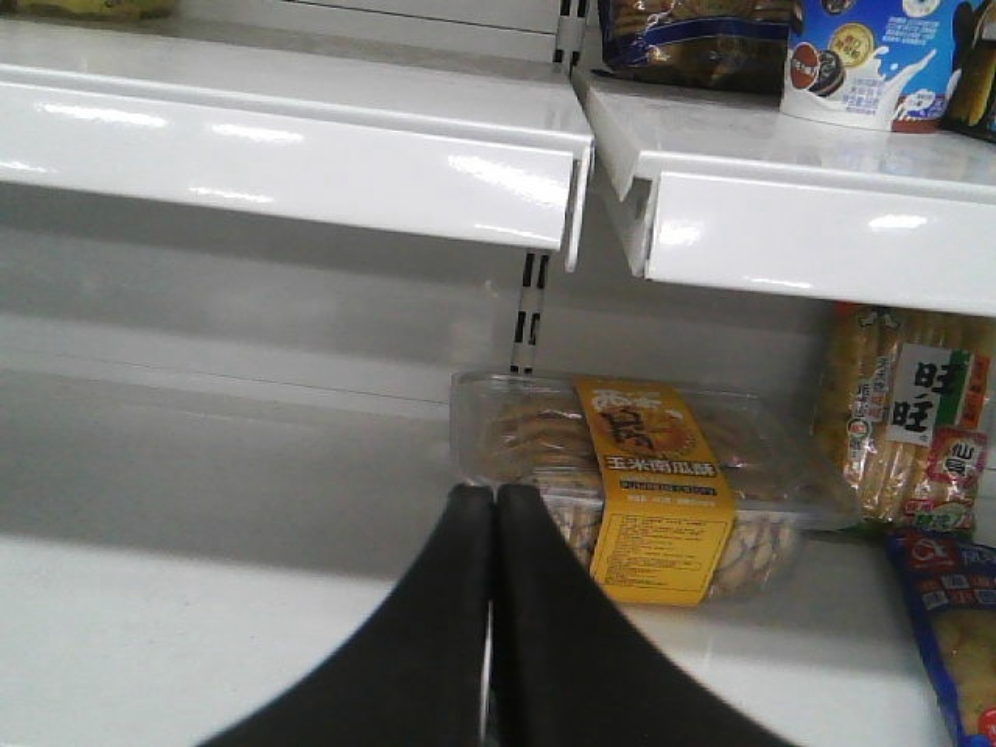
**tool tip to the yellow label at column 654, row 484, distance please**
About 12.9 inches.

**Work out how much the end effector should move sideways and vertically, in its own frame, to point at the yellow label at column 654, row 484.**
Right by 3.6 inches and down by 6.2 inches.

